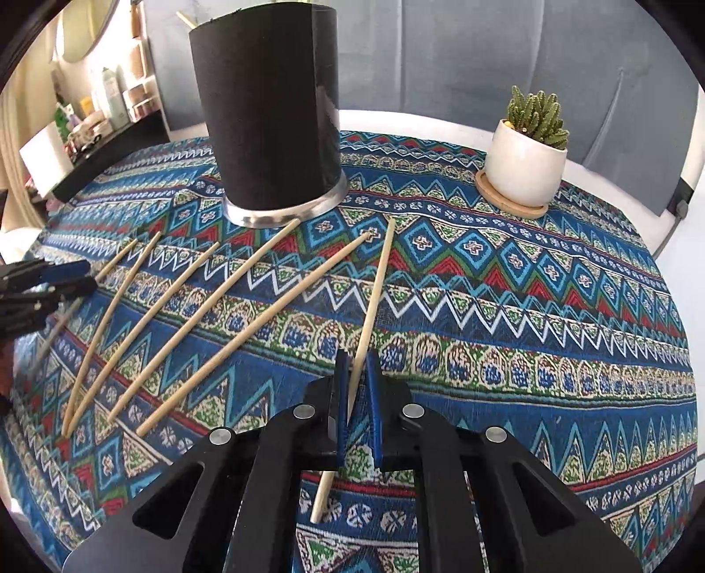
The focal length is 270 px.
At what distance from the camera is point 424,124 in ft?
1.207

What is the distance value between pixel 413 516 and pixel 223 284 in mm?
165

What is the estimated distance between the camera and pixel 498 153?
0.193 meters

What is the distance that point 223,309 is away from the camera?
15.2 cm

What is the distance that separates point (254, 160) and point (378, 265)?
0.364 ft

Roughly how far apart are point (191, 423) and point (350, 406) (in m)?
0.083

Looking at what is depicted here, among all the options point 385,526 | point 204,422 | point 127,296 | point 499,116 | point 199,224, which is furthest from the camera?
point 499,116

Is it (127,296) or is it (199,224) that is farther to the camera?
(199,224)

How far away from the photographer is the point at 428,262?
0.563 feet

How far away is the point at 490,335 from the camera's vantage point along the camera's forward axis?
138 mm

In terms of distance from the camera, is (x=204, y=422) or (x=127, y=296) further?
(x=127, y=296)

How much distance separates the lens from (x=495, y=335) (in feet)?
0.451

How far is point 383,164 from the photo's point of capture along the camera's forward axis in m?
0.260

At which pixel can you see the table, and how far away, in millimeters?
(529, 308), 147 millimeters

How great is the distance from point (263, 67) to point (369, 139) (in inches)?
8.44

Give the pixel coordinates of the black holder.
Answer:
(269, 110)

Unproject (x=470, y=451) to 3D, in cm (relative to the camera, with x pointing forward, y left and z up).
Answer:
(6.5, -3.5, -4.6)

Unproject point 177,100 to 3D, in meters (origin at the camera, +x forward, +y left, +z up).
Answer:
(0.415, 0.410, 0.456)

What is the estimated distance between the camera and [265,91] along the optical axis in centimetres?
12.3
